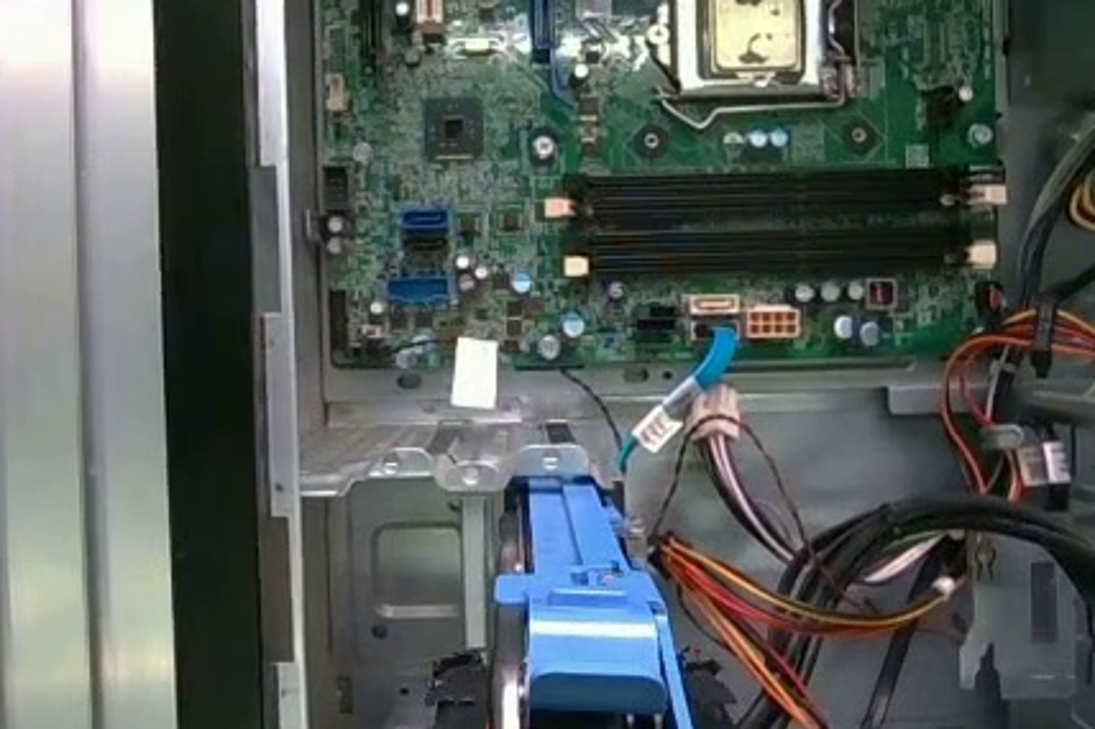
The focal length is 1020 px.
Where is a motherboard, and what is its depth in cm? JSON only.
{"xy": [661, 88], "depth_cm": 37.2}
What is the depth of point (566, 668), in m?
0.120
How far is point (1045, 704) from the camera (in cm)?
34.7
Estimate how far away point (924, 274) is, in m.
0.371
